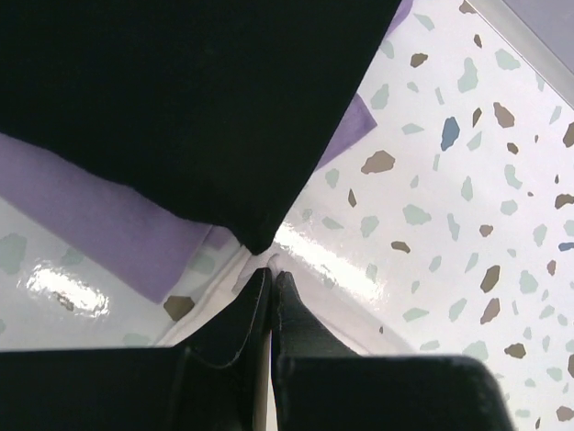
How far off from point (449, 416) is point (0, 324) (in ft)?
0.692

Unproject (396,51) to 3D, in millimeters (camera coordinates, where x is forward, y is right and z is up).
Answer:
(211, 65, 97)

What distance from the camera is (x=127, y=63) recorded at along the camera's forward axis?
15.1cm

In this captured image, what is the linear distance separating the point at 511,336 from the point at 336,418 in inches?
10.94

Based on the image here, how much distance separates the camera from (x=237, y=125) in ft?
0.552

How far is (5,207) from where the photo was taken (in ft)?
0.555

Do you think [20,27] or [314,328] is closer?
[314,328]

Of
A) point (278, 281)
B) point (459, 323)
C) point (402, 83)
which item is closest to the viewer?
point (278, 281)

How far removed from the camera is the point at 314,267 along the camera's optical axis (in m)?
0.209

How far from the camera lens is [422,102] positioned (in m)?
0.218

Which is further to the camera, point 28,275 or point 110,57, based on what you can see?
point 28,275

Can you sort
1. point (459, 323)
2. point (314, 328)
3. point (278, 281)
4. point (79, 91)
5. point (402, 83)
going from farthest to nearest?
point (459, 323) → point (402, 83) → point (79, 91) → point (278, 281) → point (314, 328)

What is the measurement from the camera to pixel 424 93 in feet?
0.716

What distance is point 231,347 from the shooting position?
0.238 feet

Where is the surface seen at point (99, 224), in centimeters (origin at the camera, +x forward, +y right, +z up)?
(17.7, -9.2, -0.5)

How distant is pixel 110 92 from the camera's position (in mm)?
152

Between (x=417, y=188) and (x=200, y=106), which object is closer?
(x=200, y=106)

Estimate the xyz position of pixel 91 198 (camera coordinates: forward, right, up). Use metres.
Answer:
(0.174, -0.095, 0.008)

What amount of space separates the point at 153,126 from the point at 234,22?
0.058 metres

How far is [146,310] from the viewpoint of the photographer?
18.8 centimetres

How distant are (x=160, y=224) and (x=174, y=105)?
62 mm

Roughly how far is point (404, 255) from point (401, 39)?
0.131m

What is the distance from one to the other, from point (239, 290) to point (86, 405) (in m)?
0.172
